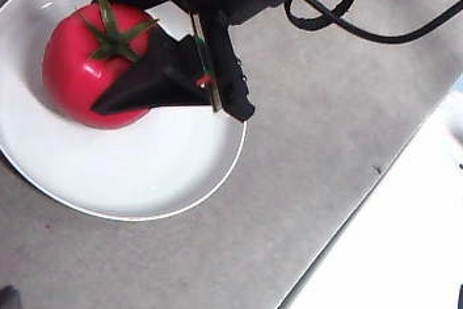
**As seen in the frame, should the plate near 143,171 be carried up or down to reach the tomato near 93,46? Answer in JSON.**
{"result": "up"}

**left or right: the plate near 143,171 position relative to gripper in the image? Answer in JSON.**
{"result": "left"}

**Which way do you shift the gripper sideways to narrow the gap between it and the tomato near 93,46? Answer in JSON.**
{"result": "left"}

